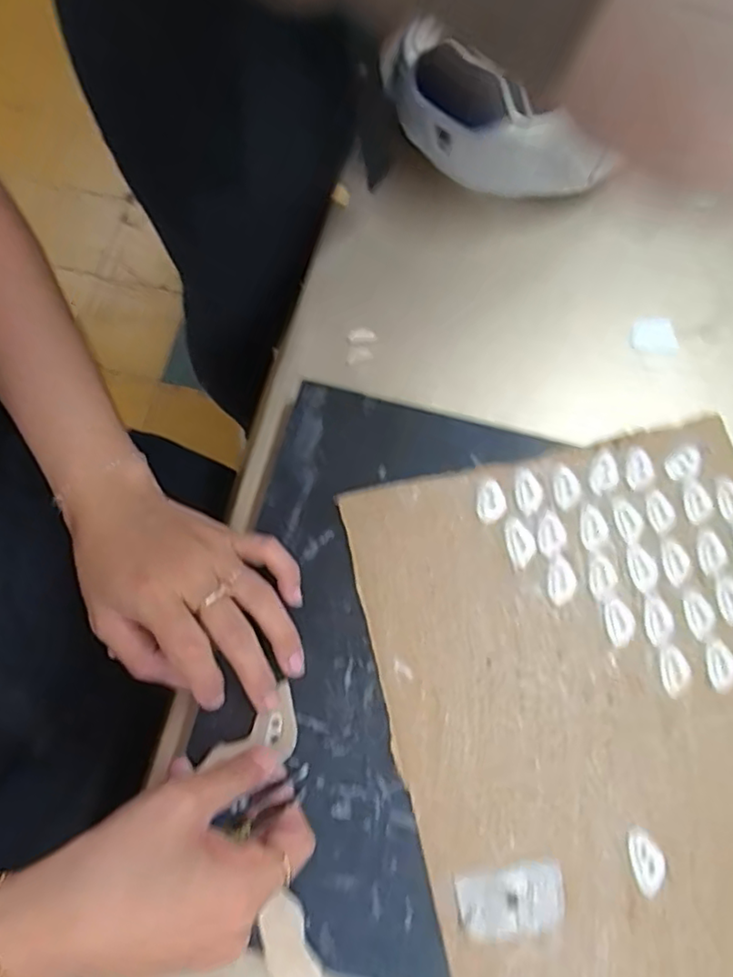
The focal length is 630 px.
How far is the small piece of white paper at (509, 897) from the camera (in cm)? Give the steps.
Endpoints: (455, 901), (564, 901)
True size ≈ 5.3 cm
Size in the image = 564 − 455 = 109 px
Depth = focal length × true size ÷ size in the image = 630 × 5.3 ÷ 109 = 30.6 cm
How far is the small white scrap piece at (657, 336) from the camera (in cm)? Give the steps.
Endpoints: (629, 339), (678, 339)
True size ≈ 3.4 cm
Size in the image = 678 − 629 = 49 px
Depth = focal length × true size ÷ size in the image = 630 × 3.4 ÷ 49 = 43.7 cm
